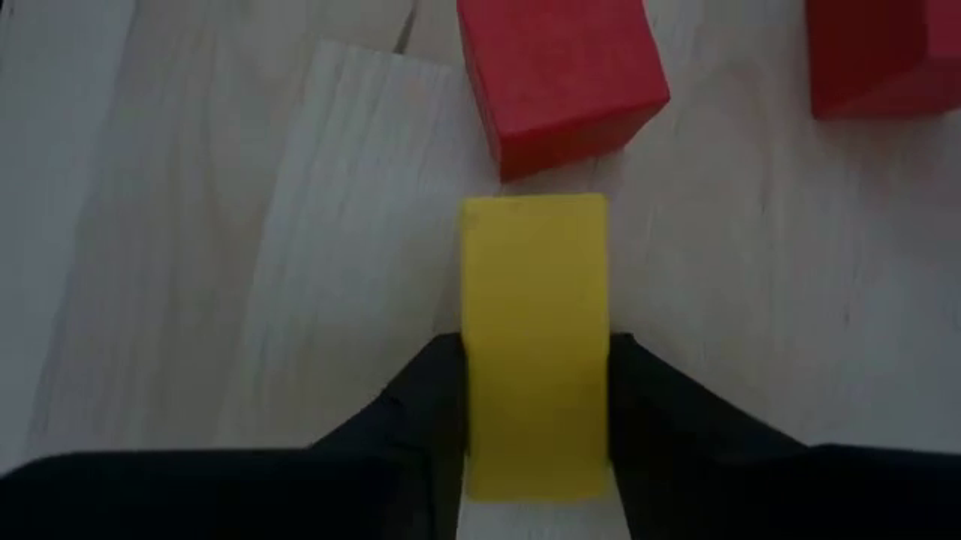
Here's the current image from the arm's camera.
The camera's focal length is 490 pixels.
[request] If the robot collected items in top-down order as shown in the photo, which of the yellow block at (533, 270) or the red block at (559, 75) would be collected earlier? Answer in JSON.
[reply] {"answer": "the red block"}
[request] When a scanner sweeps this picture from top to bottom, does it reach the yellow block at (533, 270) later than the red block at (559, 75)? Answer in JSON.
[reply] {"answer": "yes"}
